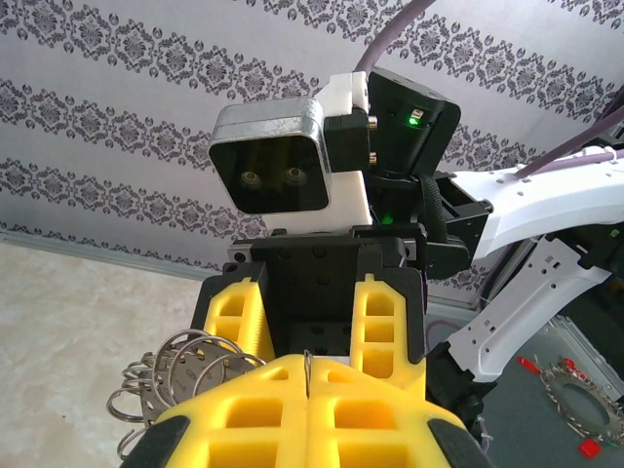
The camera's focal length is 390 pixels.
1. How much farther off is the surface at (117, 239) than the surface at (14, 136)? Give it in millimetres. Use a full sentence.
Subtracting the depth of the surface at (14, 136) from that of the surface at (117, 239) gives 120 mm.
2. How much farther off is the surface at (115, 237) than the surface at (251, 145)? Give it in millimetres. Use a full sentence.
Subtracting the depth of the surface at (251, 145) from that of the surface at (115, 237) gives 602 mm.
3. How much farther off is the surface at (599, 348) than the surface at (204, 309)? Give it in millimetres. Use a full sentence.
Subtracting the depth of the surface at (204, 309) from that of the surface at (599, 348) gives 753 mm.
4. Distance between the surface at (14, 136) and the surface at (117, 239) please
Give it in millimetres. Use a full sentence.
The 3D distance between the surface at (14, 136) and the surface at (117, 239) comes to 235 mm.
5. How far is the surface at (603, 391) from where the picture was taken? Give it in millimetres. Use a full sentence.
As far as I can tell, the surface at (603, 391) is 768 mm from the camera.
